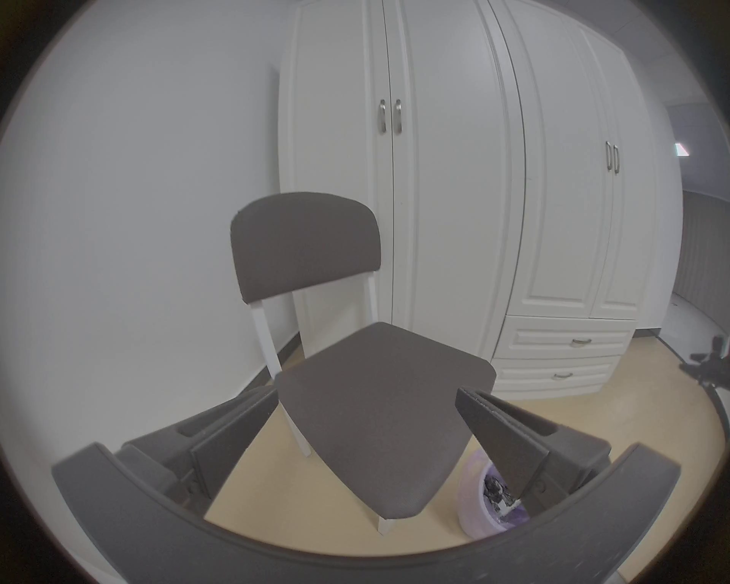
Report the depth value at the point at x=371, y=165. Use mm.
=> 527 mm
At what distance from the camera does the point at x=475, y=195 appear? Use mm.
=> 487 mm
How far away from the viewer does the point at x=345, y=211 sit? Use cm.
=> 46 cm
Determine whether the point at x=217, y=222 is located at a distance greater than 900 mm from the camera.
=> nope
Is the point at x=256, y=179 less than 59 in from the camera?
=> yep
